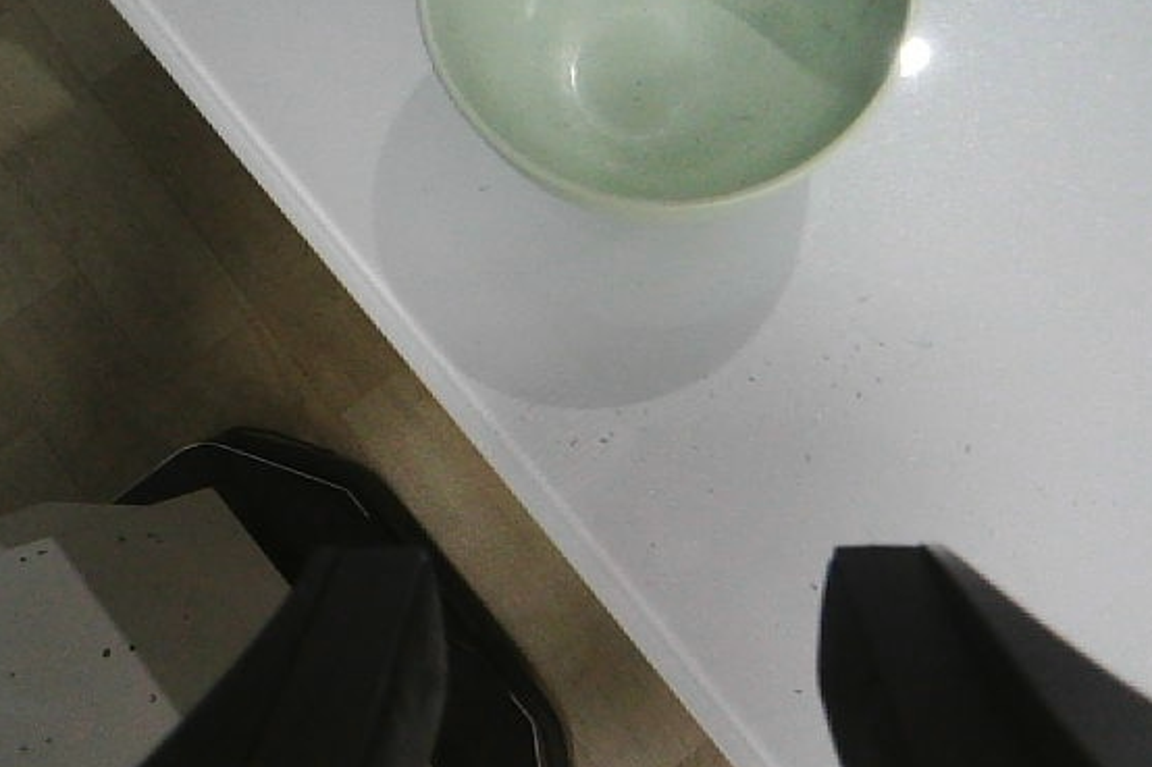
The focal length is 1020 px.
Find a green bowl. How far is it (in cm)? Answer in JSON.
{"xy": [658, 40], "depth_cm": 33.3}
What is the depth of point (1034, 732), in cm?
8.2
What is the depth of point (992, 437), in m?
0.31
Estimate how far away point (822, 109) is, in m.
0.29
